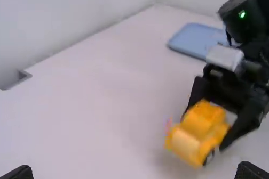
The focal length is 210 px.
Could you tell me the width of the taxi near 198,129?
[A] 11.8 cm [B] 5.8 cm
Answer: [B] 5.8 cm
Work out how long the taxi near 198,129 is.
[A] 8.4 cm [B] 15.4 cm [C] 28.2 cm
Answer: [A] 8.4 cm
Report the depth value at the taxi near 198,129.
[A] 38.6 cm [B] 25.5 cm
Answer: [B] 25.5 cm
